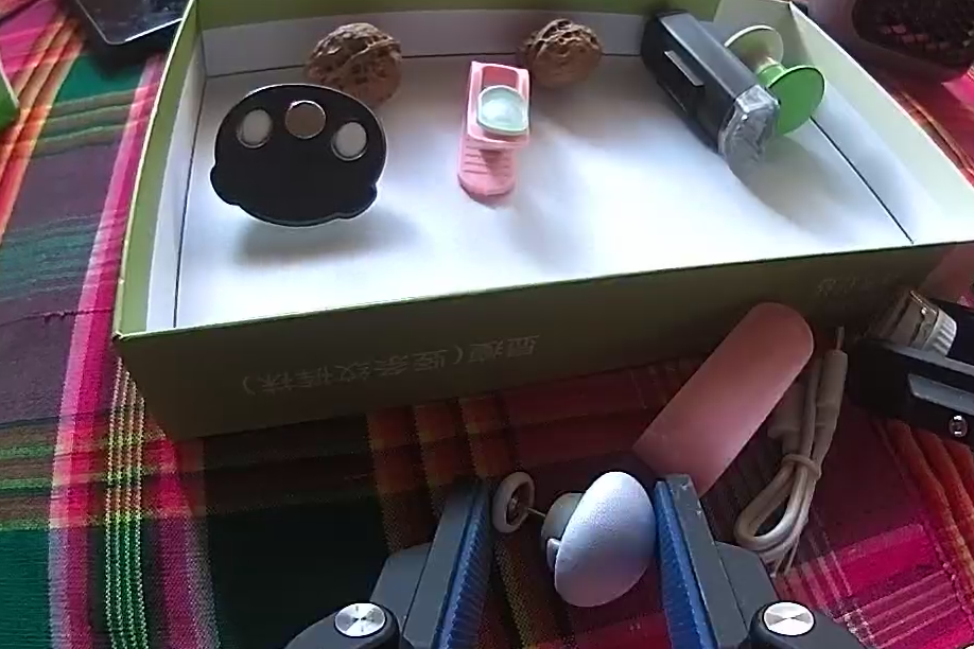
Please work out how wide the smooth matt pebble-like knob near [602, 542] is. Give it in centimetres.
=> About 2.0 cm across.
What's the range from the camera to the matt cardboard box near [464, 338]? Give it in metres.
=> Close to 0.124 m.
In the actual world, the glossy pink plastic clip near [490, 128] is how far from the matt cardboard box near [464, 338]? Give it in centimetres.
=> 7.0 cm
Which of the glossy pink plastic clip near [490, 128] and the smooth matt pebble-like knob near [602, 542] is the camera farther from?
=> The glossy pink plastic clip.
